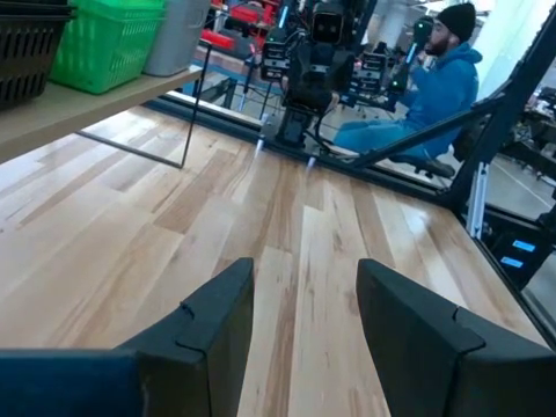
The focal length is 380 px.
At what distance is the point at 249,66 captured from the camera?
188.1 centimetres

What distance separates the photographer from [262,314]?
347mm

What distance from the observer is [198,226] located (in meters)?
0.440

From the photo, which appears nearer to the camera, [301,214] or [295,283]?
[295,283]

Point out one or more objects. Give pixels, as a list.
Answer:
- blue hoodie (432, 86)

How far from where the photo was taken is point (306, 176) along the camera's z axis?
0.689 m

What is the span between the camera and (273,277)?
401mm

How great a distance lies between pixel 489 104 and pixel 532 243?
324 mm

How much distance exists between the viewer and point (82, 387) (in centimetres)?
3.4

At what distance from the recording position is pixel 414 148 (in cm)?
74.7

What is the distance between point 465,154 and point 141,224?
0.651 m

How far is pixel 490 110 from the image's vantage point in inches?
27.51

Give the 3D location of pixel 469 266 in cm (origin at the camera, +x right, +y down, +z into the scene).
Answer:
(29.2, 8.9, 56.8)

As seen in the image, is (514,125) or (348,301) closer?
(348,301)

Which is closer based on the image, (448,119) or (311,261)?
(311,261)

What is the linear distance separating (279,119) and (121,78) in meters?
0.499

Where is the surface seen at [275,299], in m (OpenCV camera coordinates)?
(-0.003, 0.090, 0.370)

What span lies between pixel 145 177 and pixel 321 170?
35.8 cm
